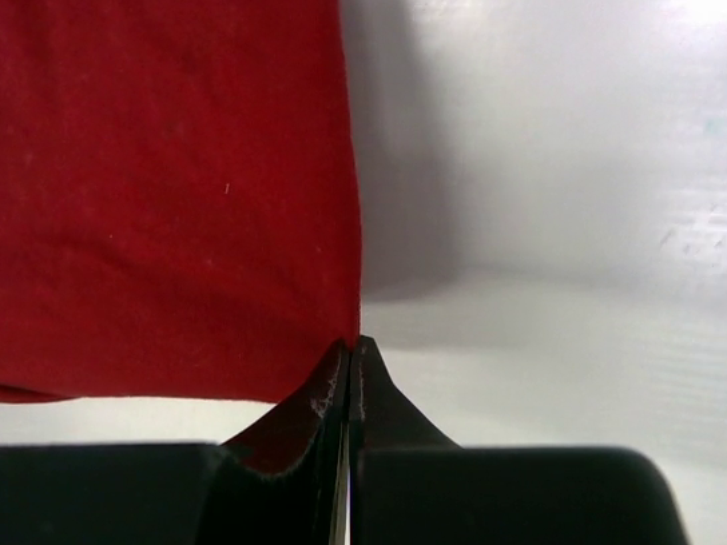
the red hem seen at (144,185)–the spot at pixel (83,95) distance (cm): 3.4
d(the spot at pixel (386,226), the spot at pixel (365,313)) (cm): 3.7
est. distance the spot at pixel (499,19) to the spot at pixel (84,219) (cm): 16.2
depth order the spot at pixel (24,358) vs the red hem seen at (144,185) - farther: spot at pixel (24,358)
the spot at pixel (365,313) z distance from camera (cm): 19.7
